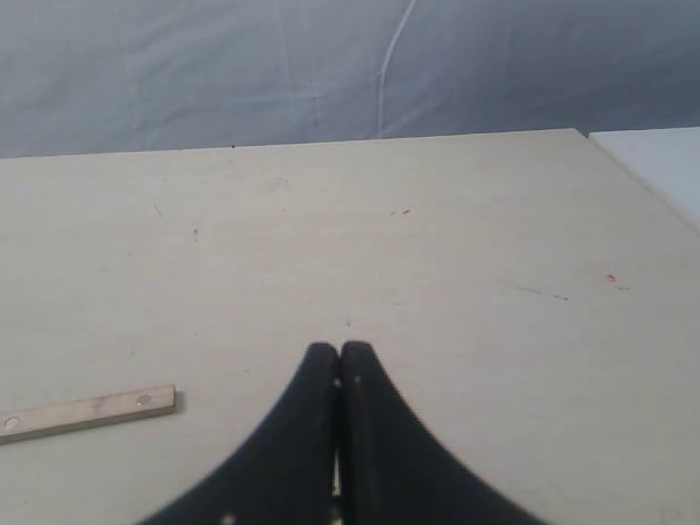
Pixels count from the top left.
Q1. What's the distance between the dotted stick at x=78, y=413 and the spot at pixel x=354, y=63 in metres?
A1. 0.578 m.

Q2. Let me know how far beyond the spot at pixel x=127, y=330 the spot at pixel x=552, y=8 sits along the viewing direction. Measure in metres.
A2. 0.331 m.

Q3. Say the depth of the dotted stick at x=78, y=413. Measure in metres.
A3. 0.340 m.

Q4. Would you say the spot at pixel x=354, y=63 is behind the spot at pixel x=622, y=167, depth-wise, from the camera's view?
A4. Yes.

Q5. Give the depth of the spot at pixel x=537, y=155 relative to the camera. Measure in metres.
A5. 0.644 m.

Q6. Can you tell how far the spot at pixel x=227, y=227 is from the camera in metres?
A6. 0.514 m.

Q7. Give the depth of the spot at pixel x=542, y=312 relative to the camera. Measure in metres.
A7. 0.423 m.

